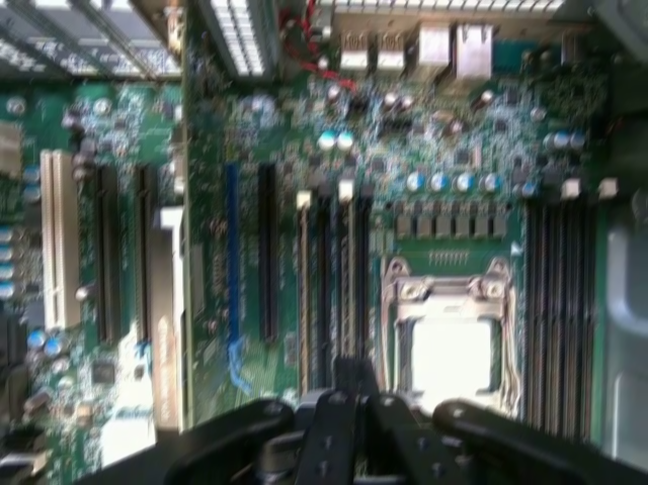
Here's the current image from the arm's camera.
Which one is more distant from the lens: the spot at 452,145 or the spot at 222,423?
the spot at 452,145
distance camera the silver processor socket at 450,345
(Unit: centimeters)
20.9 cm
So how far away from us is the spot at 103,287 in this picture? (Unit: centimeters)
19.8 cm
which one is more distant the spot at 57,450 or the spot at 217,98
the spot at 57,450
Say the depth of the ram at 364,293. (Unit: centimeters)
20.9 cm
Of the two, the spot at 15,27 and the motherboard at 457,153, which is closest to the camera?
the spot at 15,27
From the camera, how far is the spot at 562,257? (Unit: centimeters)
21.7 cm
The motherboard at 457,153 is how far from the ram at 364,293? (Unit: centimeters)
9.0 cm
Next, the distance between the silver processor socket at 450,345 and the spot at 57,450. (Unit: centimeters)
21.3 cm
